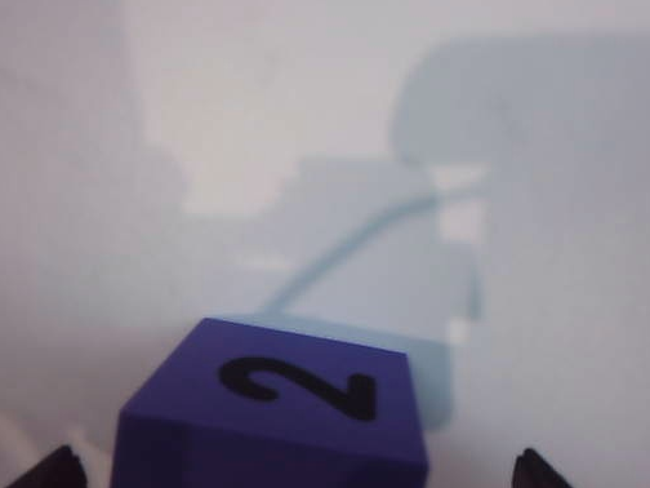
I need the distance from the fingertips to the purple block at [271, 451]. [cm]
0.6 centimeters
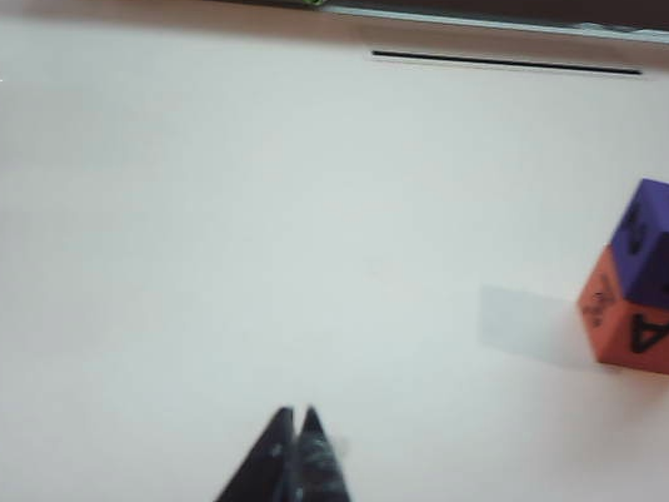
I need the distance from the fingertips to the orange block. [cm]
28.3 centimeters
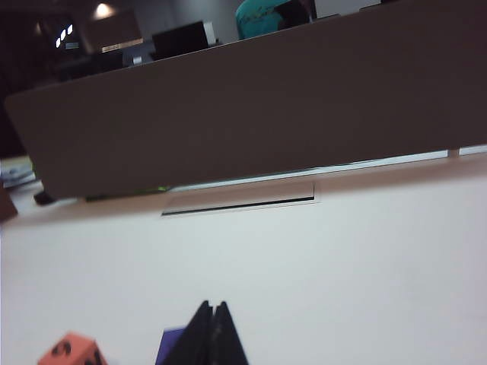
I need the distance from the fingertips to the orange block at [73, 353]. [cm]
41.3 centimeters
